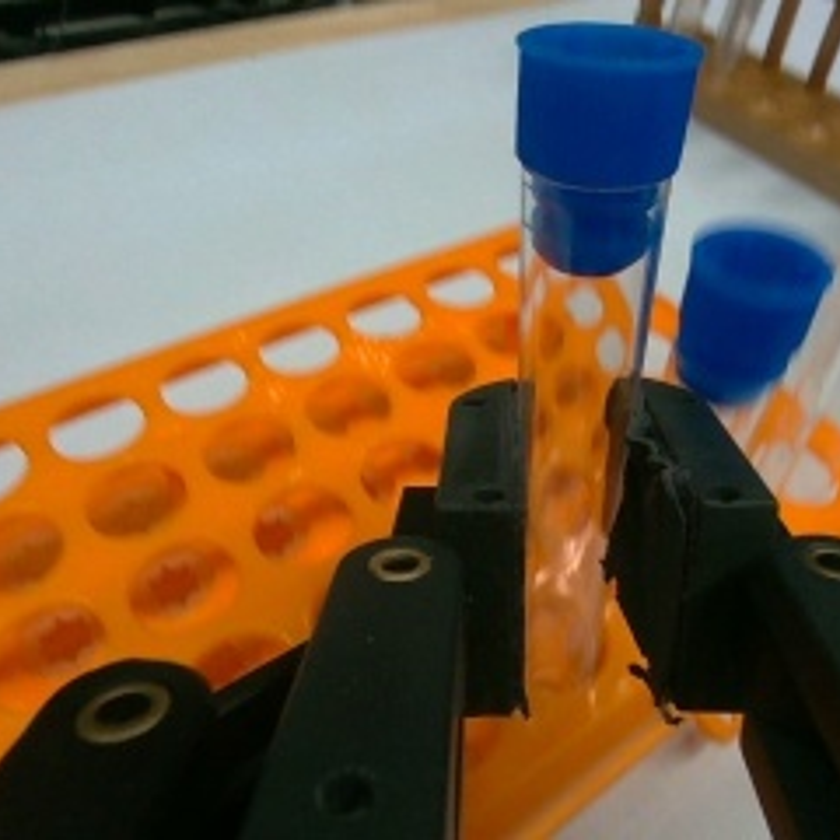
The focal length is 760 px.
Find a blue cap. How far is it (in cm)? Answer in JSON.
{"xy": [761, 271], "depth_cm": 9.2}
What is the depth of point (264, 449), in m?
0.16
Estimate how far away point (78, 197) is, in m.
0.29
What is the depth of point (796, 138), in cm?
35.1
